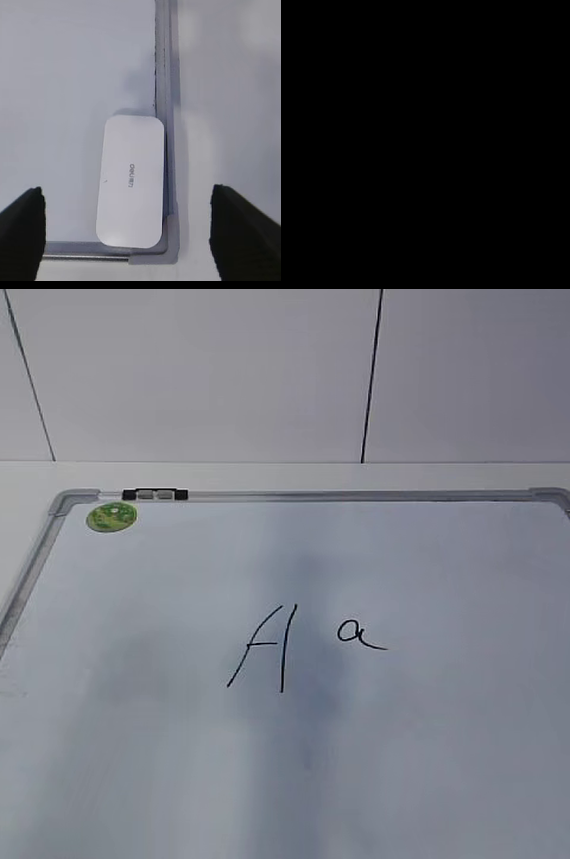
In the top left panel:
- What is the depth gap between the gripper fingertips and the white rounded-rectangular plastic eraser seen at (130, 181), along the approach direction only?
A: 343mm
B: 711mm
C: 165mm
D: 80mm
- C: 165mm
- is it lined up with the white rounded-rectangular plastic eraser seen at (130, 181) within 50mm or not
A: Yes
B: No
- B: No
